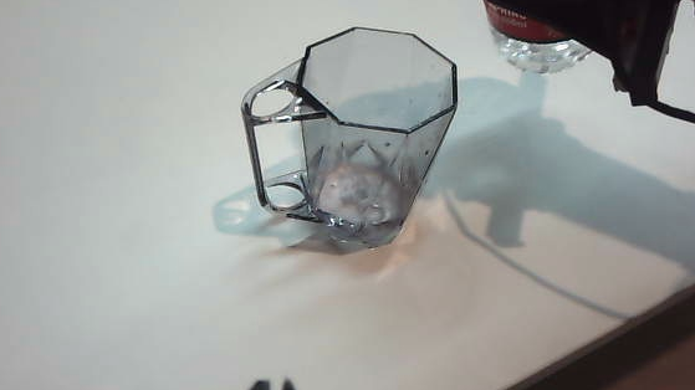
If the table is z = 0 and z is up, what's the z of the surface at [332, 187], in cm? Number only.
4.6

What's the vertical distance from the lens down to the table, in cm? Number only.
27.9

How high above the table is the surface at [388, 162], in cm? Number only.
7.3

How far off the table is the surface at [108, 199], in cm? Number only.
0.0

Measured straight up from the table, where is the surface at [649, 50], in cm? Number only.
12.3

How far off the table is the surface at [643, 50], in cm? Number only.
12.2

